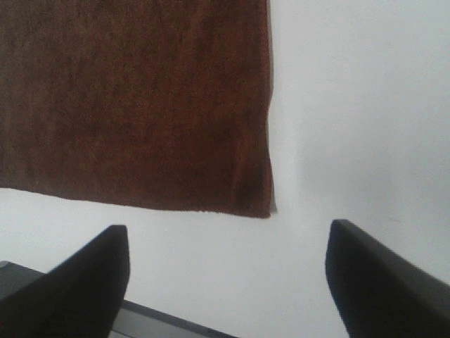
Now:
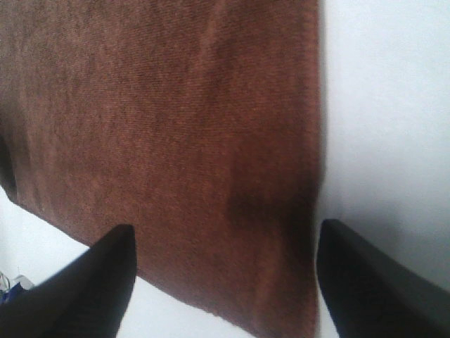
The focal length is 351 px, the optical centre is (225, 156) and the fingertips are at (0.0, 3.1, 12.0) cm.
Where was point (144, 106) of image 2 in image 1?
[145, 72]
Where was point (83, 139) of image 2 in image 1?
[85, 109]
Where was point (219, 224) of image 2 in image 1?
[205, 143]
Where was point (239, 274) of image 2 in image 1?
[220, 174]
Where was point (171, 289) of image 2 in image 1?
[166, 206]
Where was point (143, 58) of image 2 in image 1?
[145, 37]
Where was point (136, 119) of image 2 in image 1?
[138, 83]
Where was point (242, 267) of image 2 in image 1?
[222, 168]
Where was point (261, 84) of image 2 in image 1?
[233, 43]
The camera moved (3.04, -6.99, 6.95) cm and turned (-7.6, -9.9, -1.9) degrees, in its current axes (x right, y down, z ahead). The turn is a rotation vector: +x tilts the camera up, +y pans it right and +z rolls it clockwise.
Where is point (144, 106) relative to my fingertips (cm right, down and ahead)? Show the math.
In image 1: (145, 72)
Lens distortion: small
Corrected for the turn = (145, 72) rotated by (7.6, 9.9, 1.9) degrees = (209, 22)
Disparity in y = 22 - 106 = -84 px
Pixels from centre = 22 - 156 = -134 px
Depth = (focal length × move down - pixels from centre × move ahead) / disparity = (351 × (-6.99) - (-134) × 6.95) / (-84) = (-2453.49 - (-931.3)) / (-84) = -1522.19 / (-84) = 18.1 cm
Right of the camera = (x - centre x) × depth / focal length = (144 - 225) × 18.1 / 351 = -4.2 cm
Down from the camera = (y - centre y) × depth / focal length = (106 - 156) × 18.1 / 351 = -2.6 cm
Offset = (right, down, depth) - fingertips = (-4.2, -2.6, 18.1) - (0.0, 3.1, 12.0) = (-4.2, -5.7, 6.1) cm
If I closed now, would that point be between the fingertips? no
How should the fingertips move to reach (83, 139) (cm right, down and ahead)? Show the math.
In image 1: (85, 109)
Lens distortion: small
Corrected for the turn = (85, 109) rotated by (7.6, 9.9, 1.9) degrees = (151, 61)
Disparity in y = 61 - 139 = -78 px
Pixels from centre = 61 - 156 = -95 px
Depth = (focal length × move down - pixels from centre × move ahead) / disparity = (351 × (-6.99) - (-95) × 6.95) / (-78) = (-2453.49 - (-660.25)) / (-78) = -1793.24 / (-78) = 23.0 cm
Right of the camera = (x - centre x) × depth / focal length = (83 - 225) × 23.0 / 351 = -9.3 cm
Down from the camera = (y - centre y) × depth / focal length = (139 - 156) × 23.0 / 351 = -1.1 cm
Offset = (right, down, depth) - fingertips = (-9.3, -1.1, 23.0) - (0.0, 3.1, 12.0) = (-9.3, -4.2, 11.0) cm
If I closed now, would that point be between the fingertips? no
